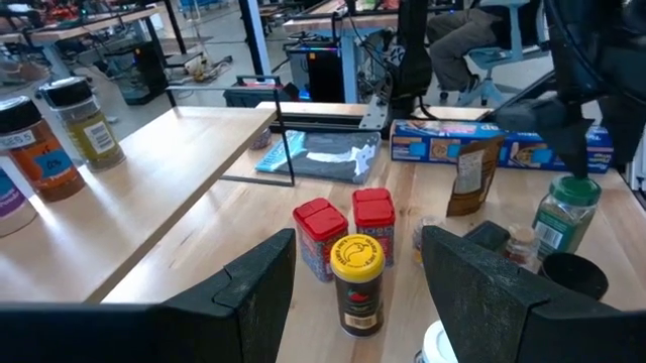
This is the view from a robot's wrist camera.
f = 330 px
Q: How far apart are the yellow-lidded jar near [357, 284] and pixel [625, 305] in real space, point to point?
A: I get 0.30 metres.
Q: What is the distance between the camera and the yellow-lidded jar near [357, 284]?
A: That's 0.29 metres.
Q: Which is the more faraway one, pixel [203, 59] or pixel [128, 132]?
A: Pixel [203, 59] is farther.
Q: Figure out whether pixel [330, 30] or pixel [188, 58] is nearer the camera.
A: Pretty sure it's pixel [330, 30].
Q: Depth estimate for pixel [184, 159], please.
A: Close to 0.40 metres.
